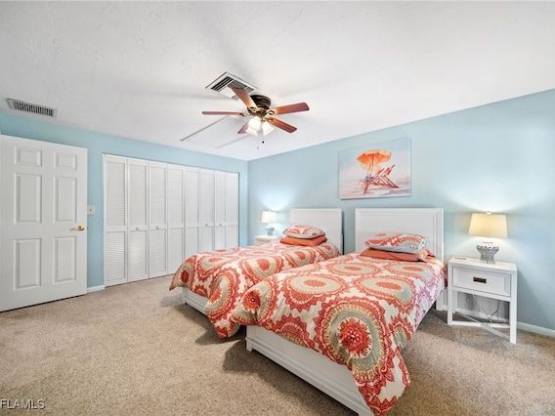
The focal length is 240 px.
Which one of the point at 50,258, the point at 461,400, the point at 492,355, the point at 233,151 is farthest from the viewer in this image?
the point at 233,151

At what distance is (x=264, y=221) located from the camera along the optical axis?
4878mm

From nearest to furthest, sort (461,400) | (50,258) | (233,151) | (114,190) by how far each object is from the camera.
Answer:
(461,400) → (50,258) → (114,190) → (233,151)

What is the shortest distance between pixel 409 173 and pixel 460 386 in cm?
235

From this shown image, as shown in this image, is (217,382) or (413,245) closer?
(217,382)

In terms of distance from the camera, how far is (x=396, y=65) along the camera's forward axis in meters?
1.92

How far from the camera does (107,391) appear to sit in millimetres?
1662

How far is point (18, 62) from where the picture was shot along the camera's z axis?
2.07m

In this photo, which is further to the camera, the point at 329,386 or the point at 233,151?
the point at 233,151

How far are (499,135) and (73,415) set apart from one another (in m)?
4.24

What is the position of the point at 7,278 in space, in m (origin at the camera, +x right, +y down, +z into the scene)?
(-3.14, 0.83, 2.98)

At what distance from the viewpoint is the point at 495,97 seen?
2370mm

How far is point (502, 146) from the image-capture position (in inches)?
96.1

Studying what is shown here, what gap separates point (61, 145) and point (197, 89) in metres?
2.27

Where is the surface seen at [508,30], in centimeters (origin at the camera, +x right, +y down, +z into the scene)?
(154, -117, 150)

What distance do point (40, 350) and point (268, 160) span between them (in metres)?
4.18

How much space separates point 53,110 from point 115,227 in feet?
5.71

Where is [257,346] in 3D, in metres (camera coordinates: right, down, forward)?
(-0.16, 1.15, 2.01)

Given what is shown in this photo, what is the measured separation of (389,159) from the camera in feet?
10.9

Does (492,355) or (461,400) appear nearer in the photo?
(461,400)

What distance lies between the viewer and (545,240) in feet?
7.22

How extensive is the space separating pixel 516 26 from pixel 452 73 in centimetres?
53

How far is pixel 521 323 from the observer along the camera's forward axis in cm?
231
